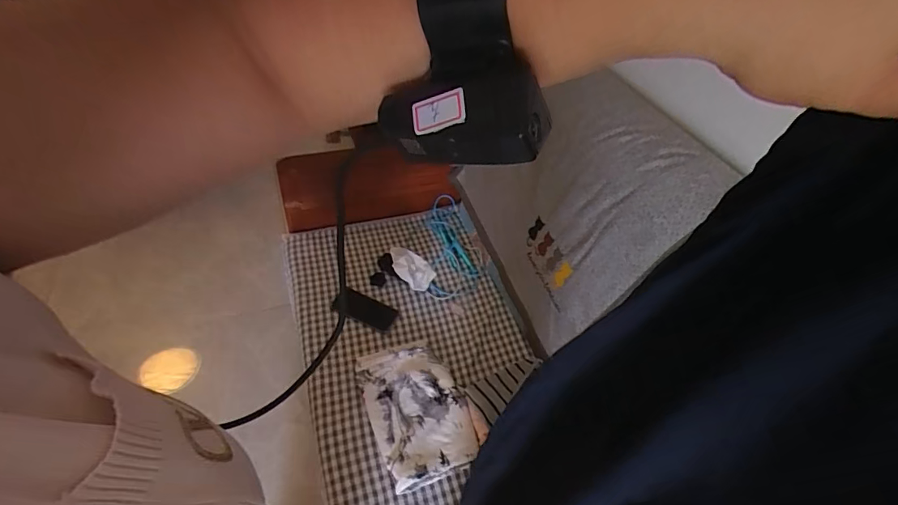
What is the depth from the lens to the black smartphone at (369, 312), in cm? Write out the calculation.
Edges: (335, 296), (394, 323)
True size parallel to the image plane: about 16.7 cm
Apparent size = sqrt((394 - 335)^2 + (323 - 296)^2) = 65 px
Focal length: about 460 px
Depth = focal length * true size / apparent size = 460 * 16.7 / 65 = 118.2 cm
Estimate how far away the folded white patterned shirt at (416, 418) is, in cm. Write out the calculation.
Edges: (399, 345), (438, 479)
True size parallel to the image plane: about 30.2 cm
Apparent size = sqrt((438 - 399)^2 + (479 - 345)^2) = 140 px
Depth = focal length * true size / apparent size = 460 * 30.2 / 140 = 99.2 cm
